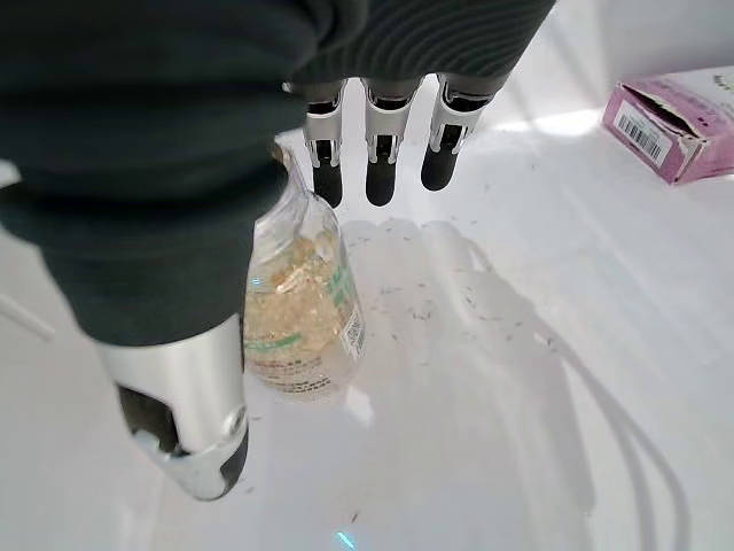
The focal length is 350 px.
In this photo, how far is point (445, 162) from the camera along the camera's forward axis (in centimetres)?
14.1

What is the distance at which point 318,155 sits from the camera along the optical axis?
0.475 feet

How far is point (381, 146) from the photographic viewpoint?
0.450 ft

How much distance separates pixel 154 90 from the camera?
0.043 metres

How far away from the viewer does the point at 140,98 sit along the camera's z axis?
1.69 inches

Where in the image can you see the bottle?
(301, 321)

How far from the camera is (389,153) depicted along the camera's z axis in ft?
0.459

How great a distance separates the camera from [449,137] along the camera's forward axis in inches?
5.16
